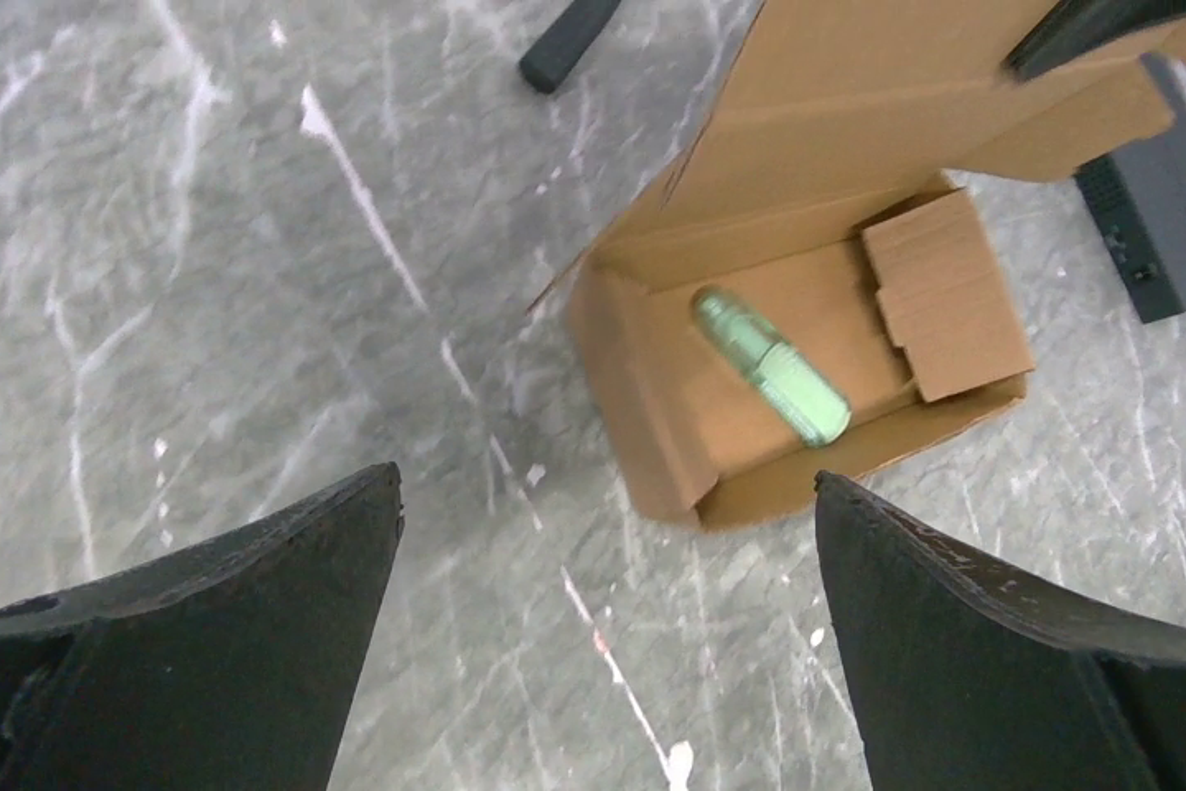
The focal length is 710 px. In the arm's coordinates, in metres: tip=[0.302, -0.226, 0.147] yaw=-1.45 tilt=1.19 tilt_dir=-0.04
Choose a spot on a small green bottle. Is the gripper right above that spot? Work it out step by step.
Small green bottle: at (770, 363)
Where the gripper would land: (493, 534)
Error right in the image ≈ 0.108 m
Error up in the image ≈ 0.074 m
Image right, in the arm's axes = (cos(yaw), sin(yaw)) = (cos(-1.45), sin(-1.45)) = (0.121, -0.993)
Image up, in the arm's axes = (-sin(yaw), cos(yaw)) = (0.993, 0.121)
Move = error right × image right + error up × image up = 0.108 × (0.121, -0.993) + 0.074 × (0.993, 0.121) = (0.087, -0.098) m
New position = tip + move = (0.302, -0.226) + (0.087, -0.098) = (0.389, -0.324) m
Length of the move = √(0.087² + (-0.098)²) = 0.131 m
Lined up (within 0.02 m)? 0.131 ≥ 0.02, so no
